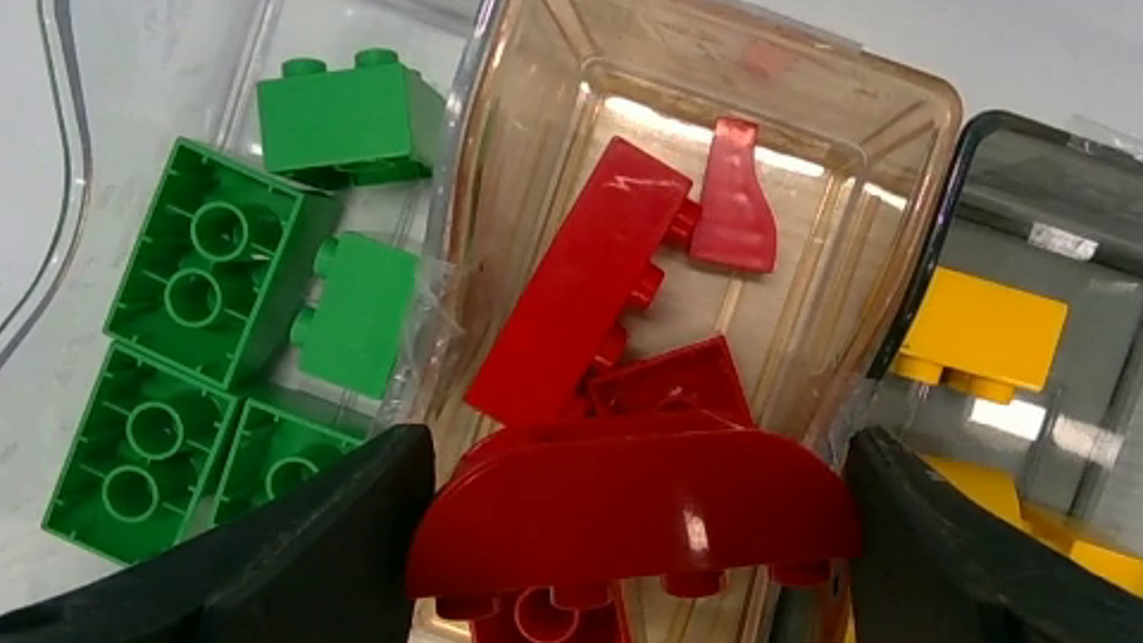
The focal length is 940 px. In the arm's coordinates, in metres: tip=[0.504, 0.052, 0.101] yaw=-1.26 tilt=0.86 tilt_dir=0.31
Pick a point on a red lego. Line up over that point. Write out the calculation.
Red lego: at (563, 329)
Spot straight below the gripper: (627, 449)
Offset right in the picture ~ -0.015 m
Offset up in the picture ~ 0.019 m
Picture right, in the arm's axes = (cos(yaw), sin(yaw)) = (cos(-1.26), sin(-1.26)) = (0.306, -0.952)
Picture up, in the arm's axes = (-sin(yaw), cos(yaw)) = (0.952, 0.306)
Move = offset right * picture right + offset up * picture up = -0.015 * (0.306, -0.952) + 0.019 * (0.952, 0.306) = (0.013, 0.020) m
Goal = tip + move = (0.504, 0.052) + (0.013, 0.020) = (0.517, 0.072) m
Distance to move = sqrt(0.013**2 + 0.020**2) = 0.024 m
Lined up before the move (within 0.02 m)? 0.024 >= 0.02, so no
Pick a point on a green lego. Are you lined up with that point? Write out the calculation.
Green lego: at (220, 270)
Spot straight below the gripper: (627, 449)
Offset right in the picture ~ -0.094 m
Offset up in the picture ~ 0.032 m
Picture right, in the arm's axes = (cos(yaw), sin(yaw)) = (cos(-1.26), sin(-1.26)) = (0.306, -0.952)
Picture up, in the arm's axes = (-sin(yaw), cos(yaw)) = (0.952, 0.306)
Move = offset right * picture right + offset up * picture up = -0.094 * (0.306, -0.952) + 0.032 * (0.952, 0.306) = (0.002, 0.099) m
Goal = tip + move = (0.504, 0.052) + (0.002, 0.099) = (0.506, 0.151) m
Distance to move = sqrt(0.002**2 + 0.099**2) = 0.099 m
Lined up (within 0.02 m)? 0.099 >= 0.02, so no
